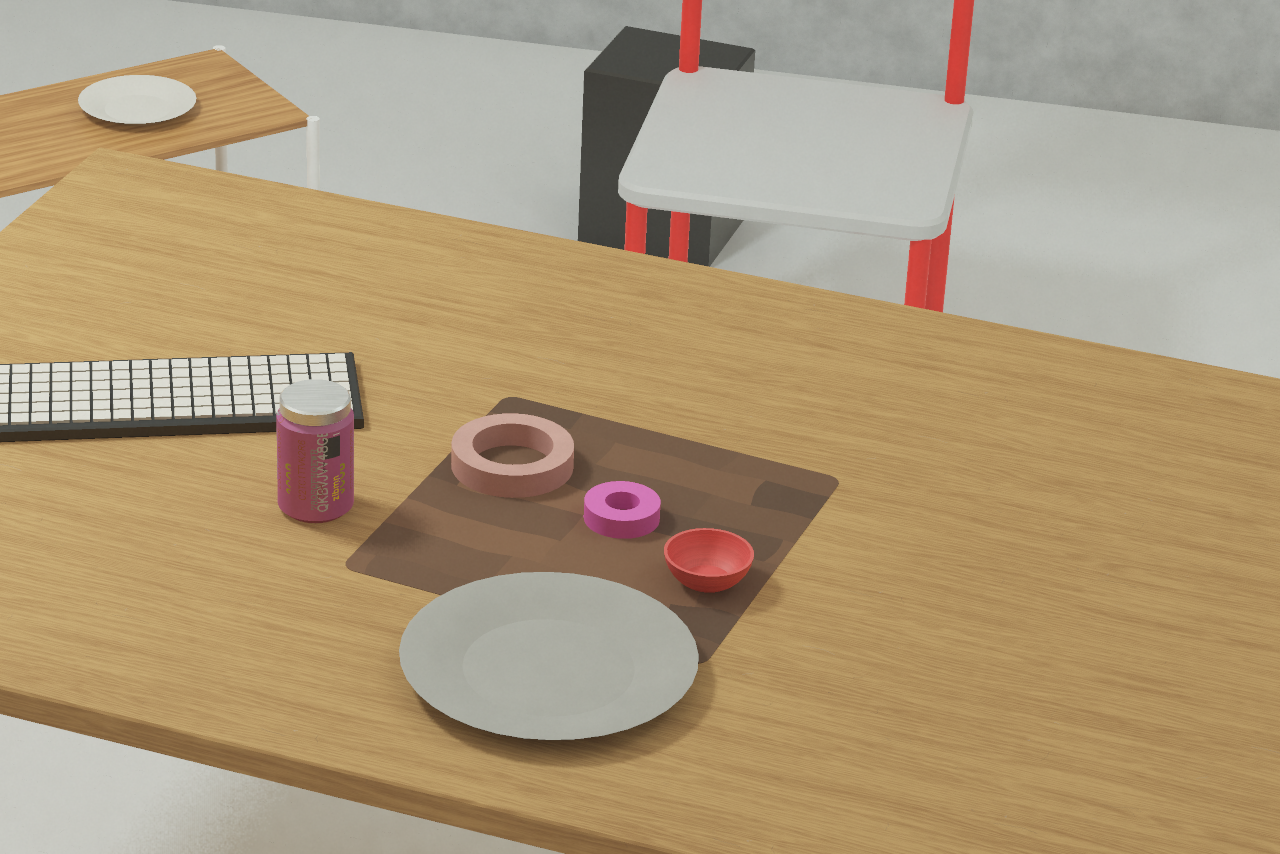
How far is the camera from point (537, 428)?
312.9 centimetres

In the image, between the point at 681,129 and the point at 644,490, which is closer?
the point at 644,490

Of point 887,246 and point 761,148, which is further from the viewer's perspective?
point 887,246

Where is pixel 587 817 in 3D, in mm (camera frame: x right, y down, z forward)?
(-42, 311, 2647)

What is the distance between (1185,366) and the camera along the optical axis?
3341mm

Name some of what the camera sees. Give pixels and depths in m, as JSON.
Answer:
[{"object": "plate", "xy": [548, 655], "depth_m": 2.835}, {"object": "keyboard", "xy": [159, 395], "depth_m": 3.167}]

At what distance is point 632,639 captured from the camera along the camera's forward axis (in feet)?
9.372

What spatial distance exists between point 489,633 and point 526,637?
32 mm

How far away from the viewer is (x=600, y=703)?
277.7 cm

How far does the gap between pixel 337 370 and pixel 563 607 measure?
1.488 feet

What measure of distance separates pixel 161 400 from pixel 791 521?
0.614m

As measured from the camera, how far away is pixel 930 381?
3.291 meters

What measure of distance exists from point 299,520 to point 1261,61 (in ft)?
10.126

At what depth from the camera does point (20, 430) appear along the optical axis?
310.7 cm

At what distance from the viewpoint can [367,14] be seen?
5960mm

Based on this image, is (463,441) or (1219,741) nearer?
(1219,741)

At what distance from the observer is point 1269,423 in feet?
10.653

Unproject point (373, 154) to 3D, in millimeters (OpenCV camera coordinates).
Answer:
(-441, -451, 5500)
